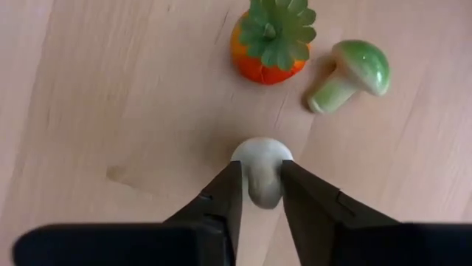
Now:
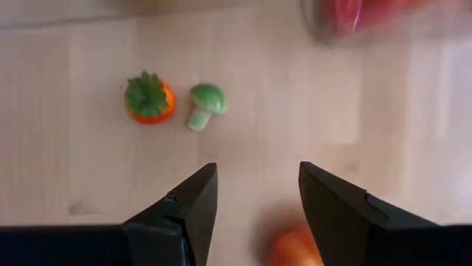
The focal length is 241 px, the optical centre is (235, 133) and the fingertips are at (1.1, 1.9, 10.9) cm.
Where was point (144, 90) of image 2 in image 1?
[273, 20]
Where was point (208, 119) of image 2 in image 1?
[345, 98]
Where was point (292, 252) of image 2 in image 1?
out of view
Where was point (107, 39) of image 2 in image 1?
out of view
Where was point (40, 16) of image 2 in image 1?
out of view
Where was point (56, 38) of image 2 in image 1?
out of view
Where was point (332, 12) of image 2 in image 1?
out of view
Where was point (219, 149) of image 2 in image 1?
[338, 150]
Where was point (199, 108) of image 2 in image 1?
[344, 76]
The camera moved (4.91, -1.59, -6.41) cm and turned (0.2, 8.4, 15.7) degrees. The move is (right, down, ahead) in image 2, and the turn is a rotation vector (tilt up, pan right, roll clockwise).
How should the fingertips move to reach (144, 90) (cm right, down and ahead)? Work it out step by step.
In image 1: (273, 20)
Lens distortion: small
Without the rotation = (273, 20) rotated by (-0.2, -8.4, -15.7) degrees = (206, 20)
Shift in y = 20 - 90 = -70 px
Pixels from centre = 20 - 133 = -113 px
Depth = (focal length × move down - pixels from centre × move ahead) / shift = (241 × (-1.59) - (-113) × (-6.41)) / (-70) = (-383.19 - 724.33) / (-70) = -1107.52 / (-70) = 15.8 cm
Right of the camera = (x - centre x) × depth / focal length = (144 - 235) × 15.8 / 241 = -6.0 cm
Down from the camera = (y - centre y) × depth / focal length = (90 - 133) × 15.8 / 241 = -2.8 cm
Offset = (right, down, depth) - fingertips = (-6.0, -2.8, 15.8) - (1.1, 1.9, 10.9) = (-7.1, -4.7, 4.9) cm
Would closing now pinch that exact spot? no
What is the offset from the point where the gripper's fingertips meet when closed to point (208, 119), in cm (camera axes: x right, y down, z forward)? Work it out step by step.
In image 1: (345, 98)
Lens distortion: small
Without the rotation = (345, 98) rotated by (-0.2, -8.4, -15.7) degrees = (293, 78)
Shift in x = 293 - 208 = 85 px
Pixels from centre = 293 - 235 = 58 px
Depth = (focal length × move right - pixels from centre × move ahead) / shift = (241 × 4.91 - 58 × (-6.41)) / 85 = (1183.31 - (-371.78)) / 85 = 1555.09 / 85 = 18.3 cm
Right of the camera = (x - centre x) × depth / focal length = (208 - 235) × 18.3 / 241 = -2.1 cm
Down from the camera = (y - centre y) × depth / focal length = (119 - 133) × 18.3 / 241 = -1.1 cm
Offset = (right, down, depth) - fingertips = (-2.1, -1.1, 18.3) - (1.1, 1.9, 10.9) = (-3.2, -3.0, 7.4) cm
Would closing now pinch that exact spot? no
